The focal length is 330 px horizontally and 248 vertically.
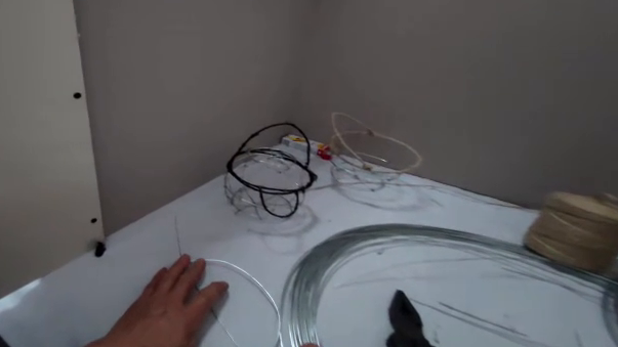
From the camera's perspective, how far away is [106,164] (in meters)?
0.352

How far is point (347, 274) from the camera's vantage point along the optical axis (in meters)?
0.519

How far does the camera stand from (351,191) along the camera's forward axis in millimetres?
717

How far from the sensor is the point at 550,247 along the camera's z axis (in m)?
0.642

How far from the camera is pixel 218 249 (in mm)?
483

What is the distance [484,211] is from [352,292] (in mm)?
348

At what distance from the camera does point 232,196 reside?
58.0 centimetres

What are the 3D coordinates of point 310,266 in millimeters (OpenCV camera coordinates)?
(-8, 156, 507)

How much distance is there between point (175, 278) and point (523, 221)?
1.854 feet

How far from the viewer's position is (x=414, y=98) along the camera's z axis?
0.844 m

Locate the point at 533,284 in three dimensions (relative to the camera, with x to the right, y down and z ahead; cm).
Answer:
(24.1, 16.5, 60.6)

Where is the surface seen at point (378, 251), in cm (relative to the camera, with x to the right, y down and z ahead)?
(7.8, 13.5, 57.3)

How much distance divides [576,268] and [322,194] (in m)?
0.305

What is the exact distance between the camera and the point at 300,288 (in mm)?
473

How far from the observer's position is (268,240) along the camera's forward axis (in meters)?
0.528
